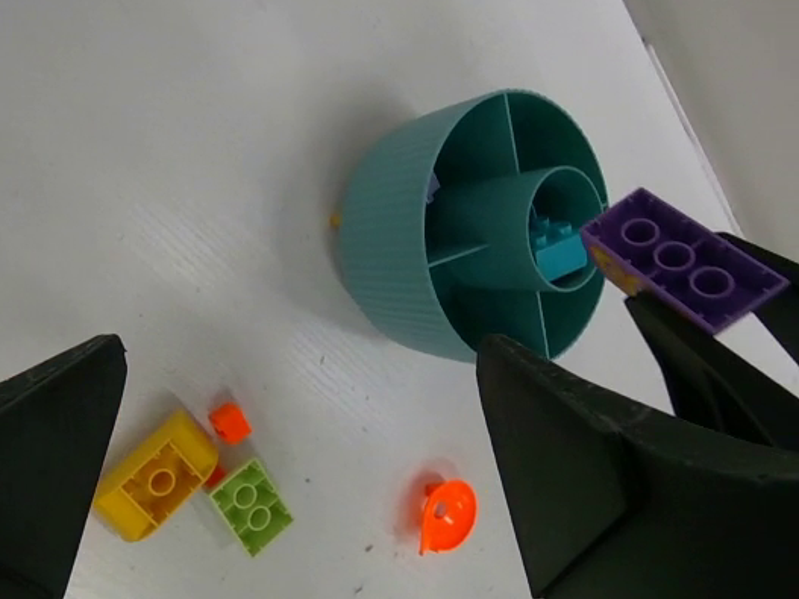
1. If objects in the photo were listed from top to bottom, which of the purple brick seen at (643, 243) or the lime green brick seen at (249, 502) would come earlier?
the purple brick
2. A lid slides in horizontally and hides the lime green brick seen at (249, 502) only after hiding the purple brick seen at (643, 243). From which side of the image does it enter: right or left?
right
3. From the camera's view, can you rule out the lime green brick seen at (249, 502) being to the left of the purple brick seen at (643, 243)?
no
